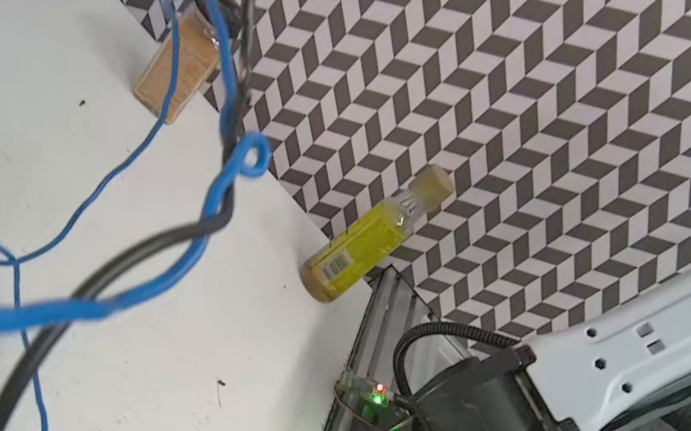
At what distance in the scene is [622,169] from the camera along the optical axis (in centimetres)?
61.0

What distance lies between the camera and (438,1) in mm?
597

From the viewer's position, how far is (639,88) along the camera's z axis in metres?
0.59

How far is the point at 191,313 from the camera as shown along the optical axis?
394mm

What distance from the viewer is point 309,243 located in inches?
22.99

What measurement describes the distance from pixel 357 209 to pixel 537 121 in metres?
0.20

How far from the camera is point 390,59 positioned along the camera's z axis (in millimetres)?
619

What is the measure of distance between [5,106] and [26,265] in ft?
0.42

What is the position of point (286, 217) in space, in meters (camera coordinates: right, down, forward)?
(-0.061, 0.006, 0.582)

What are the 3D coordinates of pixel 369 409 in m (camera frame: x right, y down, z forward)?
(0.018, 0.148, 0.452)

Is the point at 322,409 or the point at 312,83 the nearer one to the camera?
the point at 322,409

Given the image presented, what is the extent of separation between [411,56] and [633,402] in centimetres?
38.2

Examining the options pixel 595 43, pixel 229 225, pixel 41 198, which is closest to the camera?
pixel 41 198

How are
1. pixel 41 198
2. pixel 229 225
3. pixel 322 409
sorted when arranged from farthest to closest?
pixel 229 225 → pixel 322 409 → pixel 41 198

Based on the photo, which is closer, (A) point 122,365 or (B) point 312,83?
(A) point 122,365

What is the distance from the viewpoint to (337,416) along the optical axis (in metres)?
0.44

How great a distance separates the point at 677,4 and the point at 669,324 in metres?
0.33

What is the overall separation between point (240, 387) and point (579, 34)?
430 mm

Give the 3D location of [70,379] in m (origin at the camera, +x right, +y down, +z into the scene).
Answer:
(-0.151, 0.085, 0.288)

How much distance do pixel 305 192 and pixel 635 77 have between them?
0.33m

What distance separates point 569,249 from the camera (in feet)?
2.11

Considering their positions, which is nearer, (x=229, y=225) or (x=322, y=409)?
(x=322, y=409)

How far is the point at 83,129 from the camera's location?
1.396 feet
